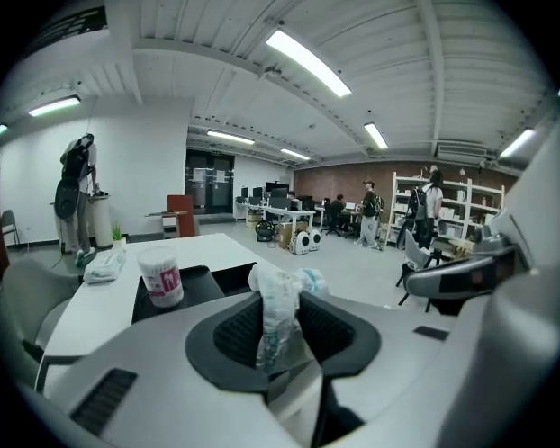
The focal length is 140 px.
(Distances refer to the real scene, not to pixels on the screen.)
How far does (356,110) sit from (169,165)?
3770mm

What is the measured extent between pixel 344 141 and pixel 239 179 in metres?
3.797

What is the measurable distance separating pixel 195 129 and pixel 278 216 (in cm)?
342.9

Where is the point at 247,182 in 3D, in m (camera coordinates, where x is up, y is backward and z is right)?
(1.598, -4.976, -1.251)

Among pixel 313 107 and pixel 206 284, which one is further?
pixel 313 107

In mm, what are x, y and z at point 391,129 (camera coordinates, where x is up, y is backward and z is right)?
(2301, -2350, 2694)

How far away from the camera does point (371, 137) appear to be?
295.8cm

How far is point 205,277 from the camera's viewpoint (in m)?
0.235

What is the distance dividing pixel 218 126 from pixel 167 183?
2049mm

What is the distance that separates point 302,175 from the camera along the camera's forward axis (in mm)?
6083

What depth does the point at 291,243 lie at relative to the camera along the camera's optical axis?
8.529 feet

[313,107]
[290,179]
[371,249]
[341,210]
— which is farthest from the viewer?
[290,179]

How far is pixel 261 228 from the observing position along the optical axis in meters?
3.092

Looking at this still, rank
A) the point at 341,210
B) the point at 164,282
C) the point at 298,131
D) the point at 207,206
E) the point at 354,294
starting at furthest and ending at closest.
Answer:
the point at 207,206
the point at 341,210
the point at 298,131
the point at 354,294
the point at 164,282

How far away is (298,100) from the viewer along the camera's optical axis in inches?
72.25

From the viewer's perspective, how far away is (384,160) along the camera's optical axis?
363.7cm

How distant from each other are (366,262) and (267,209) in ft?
8.017

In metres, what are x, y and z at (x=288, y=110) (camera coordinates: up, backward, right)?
(2.474, -2.439, 0.181)

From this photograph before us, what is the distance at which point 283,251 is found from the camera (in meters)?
2.625

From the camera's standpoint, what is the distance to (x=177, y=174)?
211.3 cm

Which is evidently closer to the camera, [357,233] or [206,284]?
[206,284]

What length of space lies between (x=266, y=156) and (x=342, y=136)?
9.339 feet
